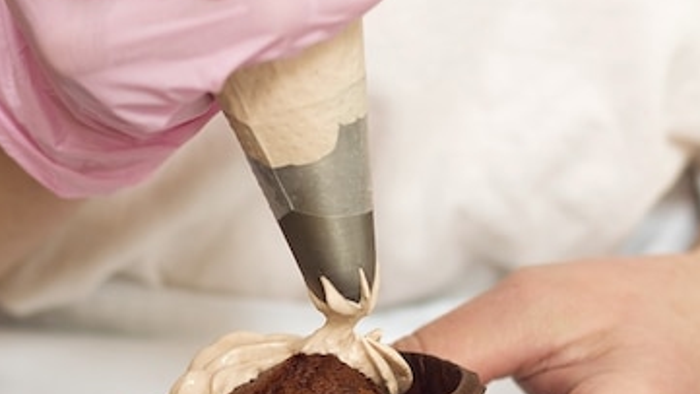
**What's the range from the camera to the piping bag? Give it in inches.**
About 15.0 inches.

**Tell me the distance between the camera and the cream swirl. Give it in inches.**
About 17.1 inches.

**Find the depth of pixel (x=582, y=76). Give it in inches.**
About 20.5 inches.

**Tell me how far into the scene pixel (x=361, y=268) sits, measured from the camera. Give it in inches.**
About 15.8 inches.

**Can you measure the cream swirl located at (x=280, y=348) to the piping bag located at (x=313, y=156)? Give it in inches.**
About 2.6 inches.

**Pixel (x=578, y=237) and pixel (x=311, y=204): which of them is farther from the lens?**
Pixel (x=578, y=237).

